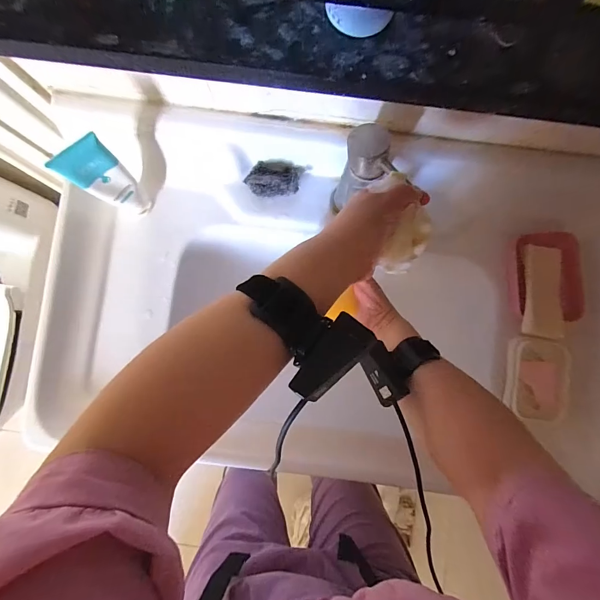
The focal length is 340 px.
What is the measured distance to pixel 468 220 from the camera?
1.732ft

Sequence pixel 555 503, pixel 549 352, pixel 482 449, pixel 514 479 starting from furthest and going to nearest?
pixel 549 352 > pixel 482 449 > pixel 514 479 > pixel 555 503

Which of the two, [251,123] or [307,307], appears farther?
[251,123]

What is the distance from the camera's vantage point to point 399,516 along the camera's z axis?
1.16 metres

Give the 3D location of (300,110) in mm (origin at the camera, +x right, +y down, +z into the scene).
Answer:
(0, -243, 437)

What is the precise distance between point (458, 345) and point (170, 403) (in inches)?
19.14

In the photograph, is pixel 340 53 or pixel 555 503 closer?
pixel 340 53

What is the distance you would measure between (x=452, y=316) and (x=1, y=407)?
1010 millimetres

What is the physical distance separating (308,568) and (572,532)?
1.325ft

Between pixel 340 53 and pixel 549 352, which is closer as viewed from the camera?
pixel 340 53

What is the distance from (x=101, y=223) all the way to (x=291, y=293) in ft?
1.30

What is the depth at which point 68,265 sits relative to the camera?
478 millimetres

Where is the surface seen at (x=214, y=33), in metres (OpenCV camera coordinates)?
(-0.054, -0.166, 0.212)

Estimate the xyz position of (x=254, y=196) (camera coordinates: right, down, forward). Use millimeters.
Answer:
(-69, -156, 516)

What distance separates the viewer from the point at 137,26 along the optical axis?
0.705 ft

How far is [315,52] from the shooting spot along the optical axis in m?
0.21

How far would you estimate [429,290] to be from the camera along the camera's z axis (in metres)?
0.59

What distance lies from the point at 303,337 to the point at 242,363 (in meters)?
0.05

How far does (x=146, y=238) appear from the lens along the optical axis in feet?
1.70

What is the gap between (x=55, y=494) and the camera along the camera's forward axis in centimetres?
16.9

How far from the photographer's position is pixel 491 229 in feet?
1.72

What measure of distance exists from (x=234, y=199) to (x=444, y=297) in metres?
0.38

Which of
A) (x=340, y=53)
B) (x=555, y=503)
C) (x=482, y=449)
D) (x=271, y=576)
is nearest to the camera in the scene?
(x=340, y=53)
